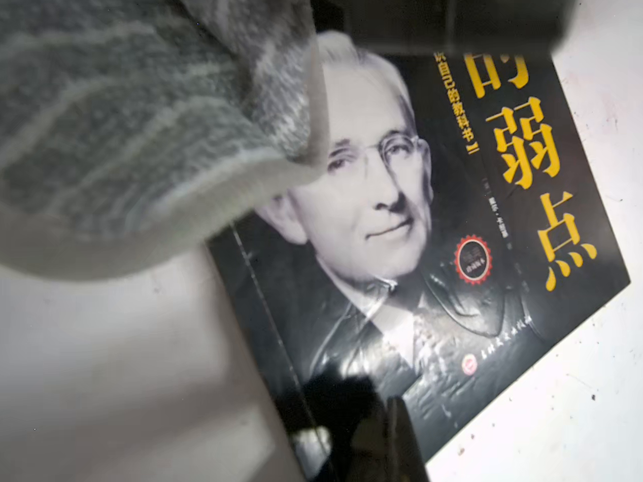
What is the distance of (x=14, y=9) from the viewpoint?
70mm

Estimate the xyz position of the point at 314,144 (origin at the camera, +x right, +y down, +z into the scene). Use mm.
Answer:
(-1, -26, 99)

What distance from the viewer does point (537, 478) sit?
135 mm

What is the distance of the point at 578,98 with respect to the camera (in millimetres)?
168

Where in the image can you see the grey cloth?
(81, 106)

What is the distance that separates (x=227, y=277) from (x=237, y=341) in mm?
18

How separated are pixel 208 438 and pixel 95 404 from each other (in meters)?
0.028

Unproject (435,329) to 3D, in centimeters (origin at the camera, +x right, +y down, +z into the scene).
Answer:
(4.1, 2.9, 11.7)

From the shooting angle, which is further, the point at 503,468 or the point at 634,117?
the point at 634,117

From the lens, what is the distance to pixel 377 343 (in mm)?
111

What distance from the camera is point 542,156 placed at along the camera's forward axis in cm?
14.1

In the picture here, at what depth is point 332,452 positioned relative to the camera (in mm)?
109

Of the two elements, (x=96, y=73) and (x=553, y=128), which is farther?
(x=553, y=128)

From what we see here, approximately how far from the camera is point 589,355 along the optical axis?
0.499 ft

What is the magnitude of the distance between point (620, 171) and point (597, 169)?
1.00 inches

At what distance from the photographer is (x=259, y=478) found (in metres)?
0.105

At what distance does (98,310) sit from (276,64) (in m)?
0.072
